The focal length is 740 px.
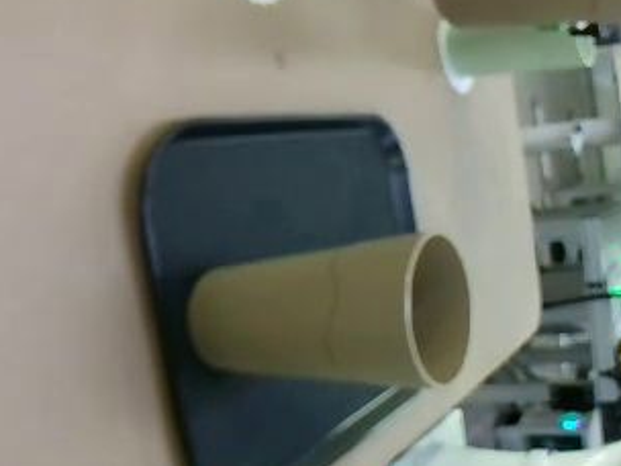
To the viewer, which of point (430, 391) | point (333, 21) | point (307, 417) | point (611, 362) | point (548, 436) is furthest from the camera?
point (548, 436)

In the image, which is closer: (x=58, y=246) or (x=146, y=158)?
(x=58, y=246)

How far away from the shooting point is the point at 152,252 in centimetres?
42.7

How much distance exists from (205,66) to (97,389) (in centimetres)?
22.5

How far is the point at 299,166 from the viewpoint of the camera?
0.57m

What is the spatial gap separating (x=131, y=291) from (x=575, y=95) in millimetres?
3749

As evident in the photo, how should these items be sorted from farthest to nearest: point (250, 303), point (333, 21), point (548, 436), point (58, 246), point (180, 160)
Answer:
point (548, 436) > point (333, 21) > point (180, 160) > point (250, 303) > point (58, 246)

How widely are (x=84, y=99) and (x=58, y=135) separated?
2.9 cm

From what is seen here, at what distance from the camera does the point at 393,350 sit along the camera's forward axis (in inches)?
14.35

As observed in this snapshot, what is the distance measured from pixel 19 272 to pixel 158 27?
0.19 m

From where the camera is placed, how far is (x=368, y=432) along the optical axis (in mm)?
598

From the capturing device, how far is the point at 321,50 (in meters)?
0.62

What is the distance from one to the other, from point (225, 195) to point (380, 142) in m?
0.23

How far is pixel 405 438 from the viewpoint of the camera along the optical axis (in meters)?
0.68

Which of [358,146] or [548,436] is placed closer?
[358,146]

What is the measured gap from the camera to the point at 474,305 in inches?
33.24

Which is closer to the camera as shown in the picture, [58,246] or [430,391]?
[58,246]

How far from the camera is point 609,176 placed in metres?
3.27

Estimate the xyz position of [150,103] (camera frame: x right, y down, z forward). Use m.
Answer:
(-0.099, -0.080, 0.448)

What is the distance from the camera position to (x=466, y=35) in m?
0.82

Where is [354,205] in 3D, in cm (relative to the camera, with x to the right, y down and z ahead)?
(3.7, -2.4, 63.3)

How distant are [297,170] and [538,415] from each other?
2583 millimetres

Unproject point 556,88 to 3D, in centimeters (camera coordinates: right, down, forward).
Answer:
(127.9, -77.0, 373.1)
